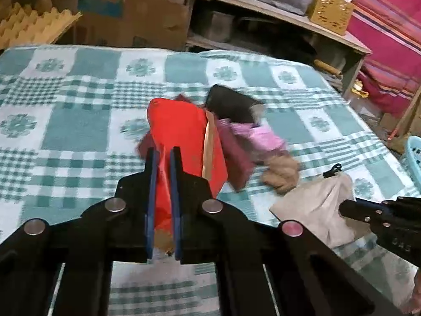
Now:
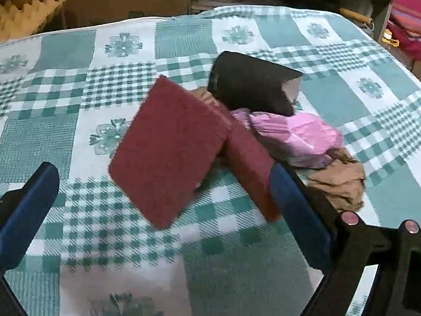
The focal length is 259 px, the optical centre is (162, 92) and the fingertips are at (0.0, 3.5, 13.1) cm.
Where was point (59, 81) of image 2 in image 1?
[93, 86]
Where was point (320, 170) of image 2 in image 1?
[269, 161]
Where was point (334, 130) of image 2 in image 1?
[281, 139]
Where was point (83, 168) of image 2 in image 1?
[117, 146]
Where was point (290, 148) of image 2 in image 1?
[252, 144]
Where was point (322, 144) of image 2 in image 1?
[273, 145]
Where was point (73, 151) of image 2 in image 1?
[109, 135]
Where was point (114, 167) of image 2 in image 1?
[141, 146]
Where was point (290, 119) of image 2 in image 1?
[254, 129]
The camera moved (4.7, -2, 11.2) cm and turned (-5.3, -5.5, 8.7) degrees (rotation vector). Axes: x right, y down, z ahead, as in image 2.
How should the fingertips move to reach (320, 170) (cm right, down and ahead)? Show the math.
In image 1: (269, 161)
Lens distortion: too large to triangulate
Depth by eye ≈ 14.3 cm
Right of the camera ≈ 10.4 cm
Down from the camera ≈ 5.2 cm
Offset = (right, down, depth) − fingertips = (10.4, 5.2, 14.3) − (0.0, 3.5, 13.1) = (10.4, 1.7, 1.2) cm
If I closed now, would that point be between the fingertips? no
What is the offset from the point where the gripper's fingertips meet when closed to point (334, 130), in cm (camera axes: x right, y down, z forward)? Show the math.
In image 1: (281, 139)
Lens distortion: significant, but it mostly cancels in the depth
Corrected for the turn = (281, 139) rotated by (5.3, 5.5, -8.7) degrees = (315, 95)
Parallax in y = 95 − 130 = -35 px
Pixels from centre = 95 − 92 = 3 px
Depth = (focal length × move down − pixels from centre × move ahead) / parallax = (259 × (-2) − 3 × 11.2) / (-35) = (-518 − 33.6) / (-35) = -551.6 / (-35) = 15.8 cm
Right of the camera ≈ 12.5 cm
Down from the camera ≈ 2.8 cm
Offset = (right, down, depth) − fingertips = (12.5, 2.8, 15.8) − (0.0, 3.5, 13.1) = (12.5, -0.7, 2.7) cm
If I closed now, would that point be between the fingertips? no
